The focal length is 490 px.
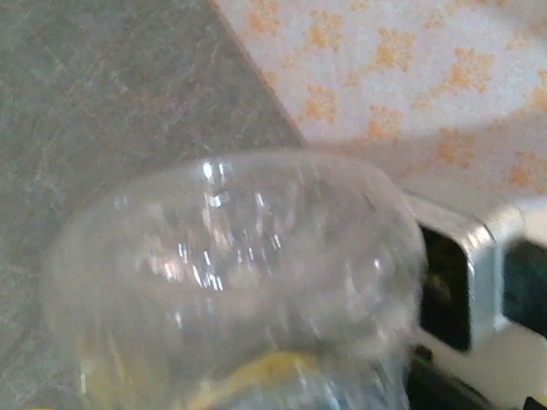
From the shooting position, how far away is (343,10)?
62.8cm

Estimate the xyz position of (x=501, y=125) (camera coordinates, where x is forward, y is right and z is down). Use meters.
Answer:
(0.580, 0.268, -0.093)

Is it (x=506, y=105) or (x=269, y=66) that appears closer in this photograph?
(x=506, y=105)

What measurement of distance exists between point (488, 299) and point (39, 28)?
0.462 metres

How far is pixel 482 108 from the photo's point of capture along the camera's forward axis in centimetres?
58.4

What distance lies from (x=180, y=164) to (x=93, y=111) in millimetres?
96

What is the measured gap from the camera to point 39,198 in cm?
38.5

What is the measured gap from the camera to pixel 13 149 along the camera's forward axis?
388 mm

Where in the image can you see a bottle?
(244, 300)

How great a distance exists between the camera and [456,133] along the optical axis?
23.98 inches

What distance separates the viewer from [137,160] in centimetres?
46.9

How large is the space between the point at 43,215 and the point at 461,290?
1.113ft

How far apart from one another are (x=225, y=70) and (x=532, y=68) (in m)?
0.355

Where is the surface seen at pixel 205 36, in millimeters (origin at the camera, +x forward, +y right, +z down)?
(628, -84, -209)

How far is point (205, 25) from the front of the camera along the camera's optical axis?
0.639m

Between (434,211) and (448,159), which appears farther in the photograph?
(448,159)

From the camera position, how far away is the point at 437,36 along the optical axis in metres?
0.583

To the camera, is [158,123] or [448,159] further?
[448,159]
